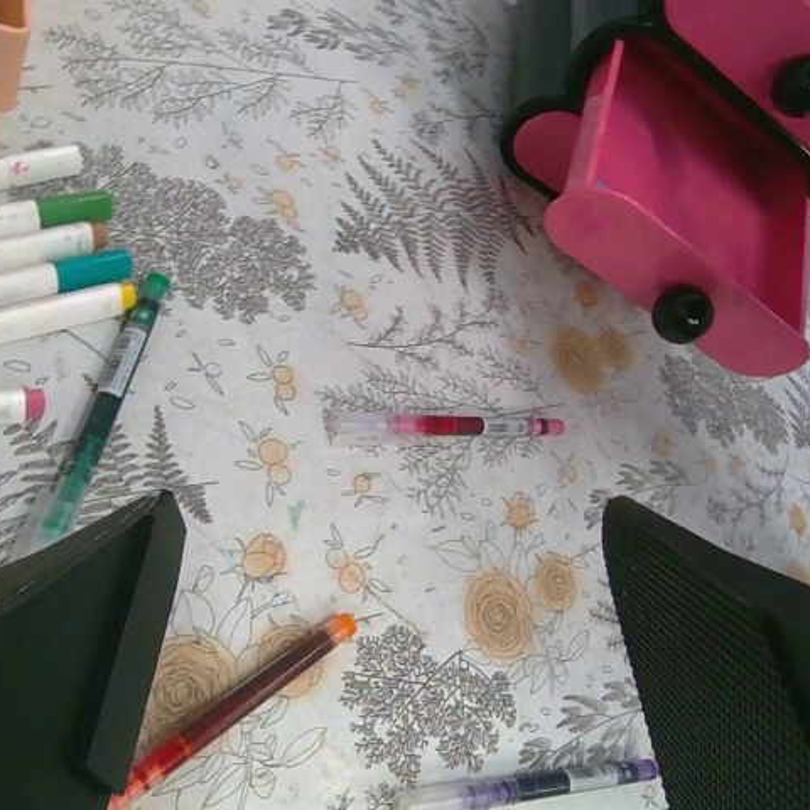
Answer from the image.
How deep is the pink-capped marker at (351,429) relative to the fingertips, in the gripper's pointing direction (m)? Round it. Digits only.
=> 0.11
Which way, and how far, should the hand shift sideways to be centered on the pink-capped marker at (351,429) (m)? Round it. Digits only. Positive means right.
=> -0.02
